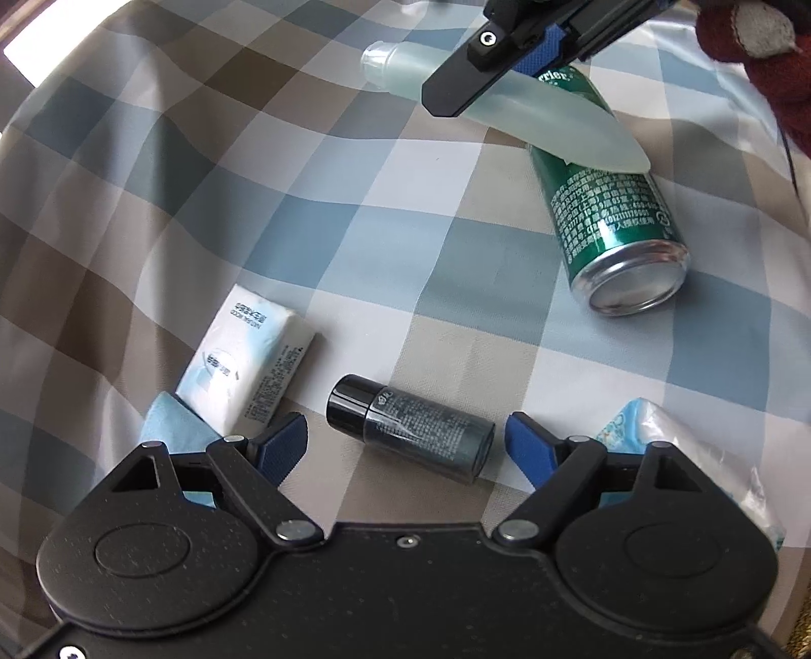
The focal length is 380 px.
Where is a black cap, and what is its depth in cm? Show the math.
Pixel: (353, 394)
Opposite edges: (341, 431), (362, 377)
Apparent size = sqrt((362 - 341)**2 + (431 - 377)**2) = 58 px
True size ~ 2.5 cm
Depth = focal length * true size / apparent size = 380 * 2.5 / 58 = 16.4 cm
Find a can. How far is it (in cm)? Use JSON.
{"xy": [626, 257], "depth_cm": 11.7}
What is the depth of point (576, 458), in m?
0.083
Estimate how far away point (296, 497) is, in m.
0.168
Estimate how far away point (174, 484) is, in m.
0.067
